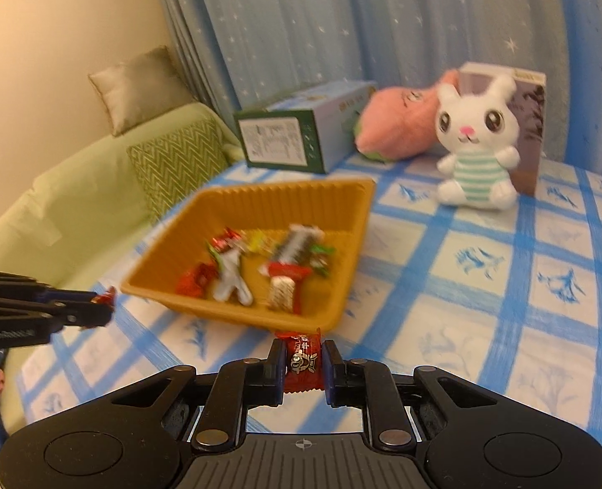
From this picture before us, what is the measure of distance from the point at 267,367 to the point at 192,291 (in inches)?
11.35

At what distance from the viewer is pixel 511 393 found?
0.640ft

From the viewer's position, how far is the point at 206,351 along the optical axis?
0.31 meters

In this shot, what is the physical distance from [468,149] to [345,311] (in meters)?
0.26

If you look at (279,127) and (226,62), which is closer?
(279,127)

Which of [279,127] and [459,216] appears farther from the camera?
[279,127]

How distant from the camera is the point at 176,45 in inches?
51.72

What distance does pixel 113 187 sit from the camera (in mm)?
1166

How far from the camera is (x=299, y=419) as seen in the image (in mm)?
232

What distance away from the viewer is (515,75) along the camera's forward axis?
1.027ft

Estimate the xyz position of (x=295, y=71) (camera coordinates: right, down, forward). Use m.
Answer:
(-0.019, -0.603, 0.968)

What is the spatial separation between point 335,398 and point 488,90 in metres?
0.43

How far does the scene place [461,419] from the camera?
0.06 metres

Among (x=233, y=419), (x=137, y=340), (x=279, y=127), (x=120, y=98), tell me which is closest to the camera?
(x=233, y=419)

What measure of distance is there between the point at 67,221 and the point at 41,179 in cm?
24.4

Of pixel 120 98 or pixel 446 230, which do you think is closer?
pixel 446 230

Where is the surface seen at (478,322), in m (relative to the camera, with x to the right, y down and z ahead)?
(0.171, 0.072, 0.258)

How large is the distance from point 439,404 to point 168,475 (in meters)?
0.06

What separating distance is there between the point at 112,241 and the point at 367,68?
123.2cm

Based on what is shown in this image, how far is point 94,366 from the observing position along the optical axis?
32.0 centimetres

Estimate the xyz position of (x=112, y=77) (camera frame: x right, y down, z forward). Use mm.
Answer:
(-902, -831, 1152)

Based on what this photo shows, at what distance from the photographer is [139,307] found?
39.0 cm

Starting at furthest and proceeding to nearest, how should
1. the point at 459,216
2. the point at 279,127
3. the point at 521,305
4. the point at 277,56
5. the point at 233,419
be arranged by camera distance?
the point at 277,56, the point at 279,127, the point at 459,216, the point at 521,305, the point at 233,419
